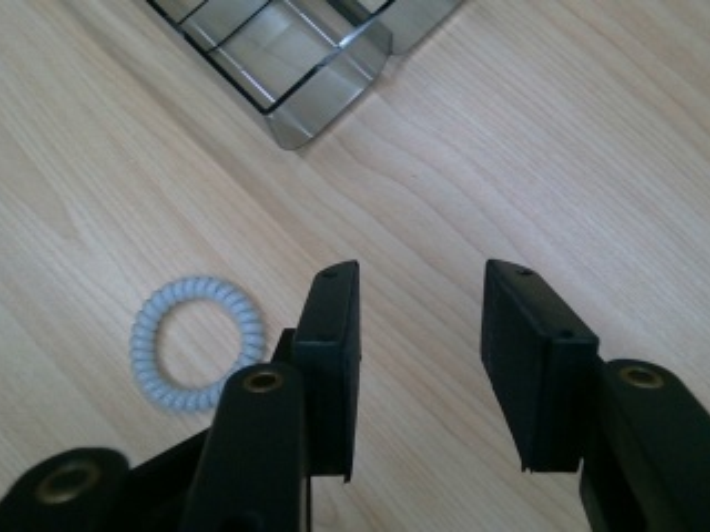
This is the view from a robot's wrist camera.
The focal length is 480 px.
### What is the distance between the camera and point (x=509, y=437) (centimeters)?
Its depth is about 18.6 centimeters.

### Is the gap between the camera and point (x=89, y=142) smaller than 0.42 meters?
yes

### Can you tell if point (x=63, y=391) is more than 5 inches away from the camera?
yes

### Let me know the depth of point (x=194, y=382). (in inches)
Close to 7.6 inches.

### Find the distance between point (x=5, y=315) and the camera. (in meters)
It's about 0.200 meters away.

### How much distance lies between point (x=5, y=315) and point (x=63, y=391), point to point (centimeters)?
Approximately 3.9 centimeters.

